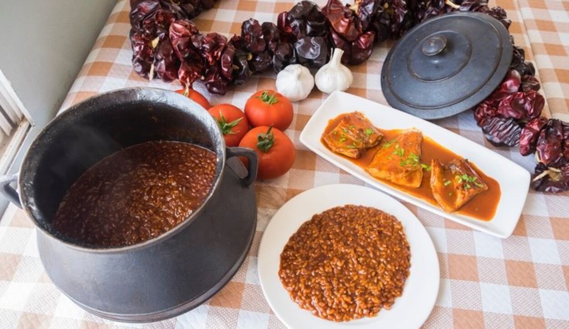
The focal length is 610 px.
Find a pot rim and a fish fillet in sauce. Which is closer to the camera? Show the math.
Pot rim: pixel (147, 242), depth ≈ 65.2 cm
Fish fillet in sauce: pixel (399, 160), depth ≈ 90.1 cm
Comparison: 65.2 < 90.1
Answer: pot rim
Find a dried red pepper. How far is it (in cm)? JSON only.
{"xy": [521, 105], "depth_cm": 90.5}
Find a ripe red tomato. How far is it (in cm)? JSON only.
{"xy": [270, 151], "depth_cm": 86.6}
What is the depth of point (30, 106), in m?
0.95
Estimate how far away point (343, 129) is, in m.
0.94
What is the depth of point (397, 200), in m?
0.89
